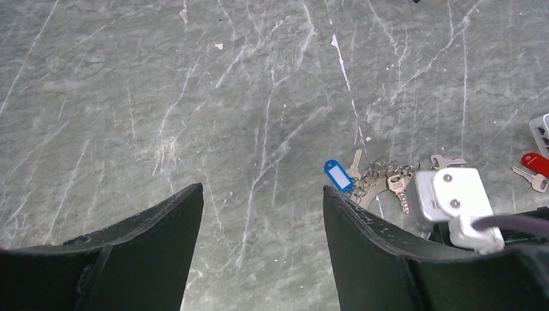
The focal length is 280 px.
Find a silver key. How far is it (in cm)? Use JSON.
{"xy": [538, 181], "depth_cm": 39.6}
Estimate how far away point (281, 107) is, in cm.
40.2
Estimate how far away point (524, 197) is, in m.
0.39
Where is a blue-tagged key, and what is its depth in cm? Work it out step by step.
Position in the image: (338, 175)
Opposite edges: (327, 161), (350, 190)
Apparent span = √((350 - 327)² + (190 - 161)²) = 37 px
Physical span ≈ 4.9 cm
Depth = focal length × physical span / apparent span = 280 × 4.9 / 37 = 37.1 cm
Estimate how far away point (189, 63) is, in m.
0.41
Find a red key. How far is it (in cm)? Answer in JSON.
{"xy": [532, 160], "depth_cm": 39.5}
